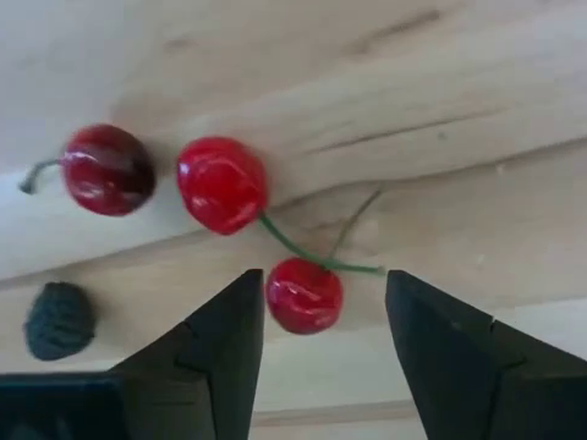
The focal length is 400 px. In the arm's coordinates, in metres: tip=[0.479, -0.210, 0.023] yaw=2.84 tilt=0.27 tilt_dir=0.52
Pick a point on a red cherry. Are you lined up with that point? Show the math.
Red cherry: at (221, 176)
Spot straight below the gripper: (343, 244)
Offset right in the image ≈ -0.030 m
Offset up in the image ≈ 0.030 m
Image right, in the arm's axes = (cos(yaw), sin(yaw)) = (cos(2.84), sin(2.84)) = (-0.955, 0.297)
Image up, in the arm's axes = (-sin(yaw), cos(yaw)) = (-0.297, -0.955)
Move = offset right × image right + offset up × image up = -0.030 × (-0.955, 0.297) + 0.030 × (-0.297, -0.955) = (0.020, -0.038) m
Target = tip + move = (0.479, -0.210) + (0.020, -0.038) = (0.499, -0.248) m
Length of the move = √(0.020² + (-0.038)²) = 0.043 m
Lined up (within 0.02 m)? 0.043 ≥ 0.02, so no
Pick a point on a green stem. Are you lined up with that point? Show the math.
Green stem: at (330, 263)
Spot straight below the gripper: (343, 244)
Offset right in the image ≈ -0.004 m
Offset up in the image ≈ -0.008 m
Image right, in the arm's axes = (cos(yaw), sin(yaw)) = (cos(2.84), sin(2.84)) = (-0.955, 0.297)
Image up, in the arm's axes = (-sin(yaw), cos(yaw)) = (-0.297, -0.955)
Move = offset right × image right + offset up × image up = -0.004 × (-0.955, 0.297) + (-0.008) × (-0.297, -0.955) = (0.006, 0.006) m
Target = tip + move = (0.479, -0.210) + (0.006, 0.006) = (0.485, -0.204) m
Length of the move = √(0.006² + 0.006²) = 0.008 m
Lined up (within 0.02 m)? 0.008 < 0.02, so yes
